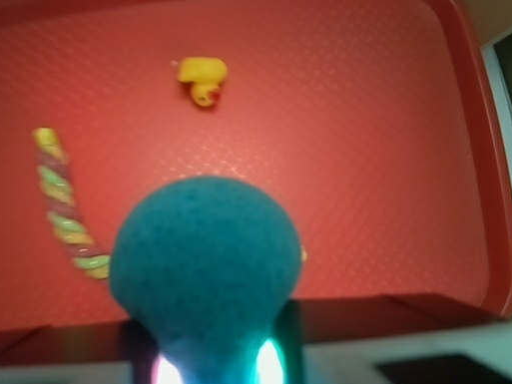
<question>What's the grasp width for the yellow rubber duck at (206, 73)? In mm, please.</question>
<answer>roughly 27mm</answer>
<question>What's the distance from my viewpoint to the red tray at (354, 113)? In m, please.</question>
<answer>roughly 0.231m</answer>
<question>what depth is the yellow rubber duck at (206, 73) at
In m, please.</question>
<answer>roughly 0.202m</answer>
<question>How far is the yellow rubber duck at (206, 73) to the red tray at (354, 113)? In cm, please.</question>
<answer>roughly 11.0cm</answer>
